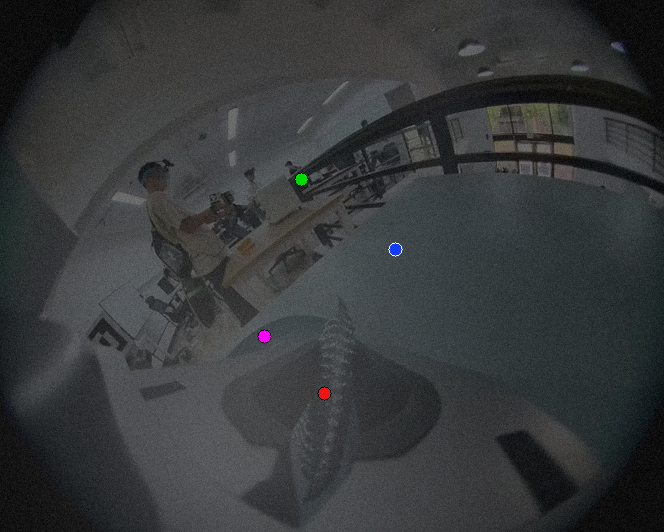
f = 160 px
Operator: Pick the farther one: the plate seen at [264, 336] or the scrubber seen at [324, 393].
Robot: The plate.
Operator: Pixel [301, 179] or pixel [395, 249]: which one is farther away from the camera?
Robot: Pixel [301, 179].
